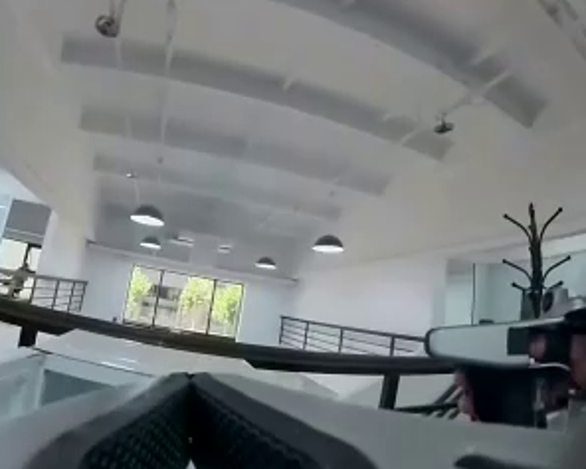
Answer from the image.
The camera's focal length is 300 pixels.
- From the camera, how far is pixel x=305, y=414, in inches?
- 3.2 in
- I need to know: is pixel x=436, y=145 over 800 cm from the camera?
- no
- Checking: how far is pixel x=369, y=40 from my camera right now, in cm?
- 281.3 cm
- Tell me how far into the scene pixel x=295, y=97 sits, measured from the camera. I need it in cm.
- 368.3 cm
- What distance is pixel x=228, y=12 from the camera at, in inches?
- 96.6 in
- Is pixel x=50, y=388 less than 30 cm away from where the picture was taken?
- no
